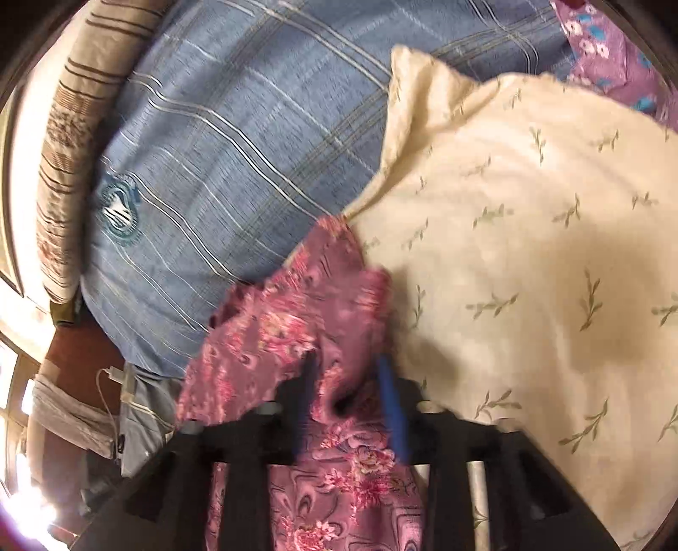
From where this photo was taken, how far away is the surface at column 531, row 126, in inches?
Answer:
Looks like 4 inches.
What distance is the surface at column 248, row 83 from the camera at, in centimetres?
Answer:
Roughly 20 centimetres from the viewpoint.
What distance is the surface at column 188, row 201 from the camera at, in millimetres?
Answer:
Somewhere near 298 millimetres.
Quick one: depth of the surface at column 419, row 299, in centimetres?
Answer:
The camera is 14 centimetres from the surface at column 419, row 299.
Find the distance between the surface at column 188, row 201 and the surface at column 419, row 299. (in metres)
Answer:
Just about 0.32 metres.
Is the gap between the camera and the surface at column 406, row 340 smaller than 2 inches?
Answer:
No
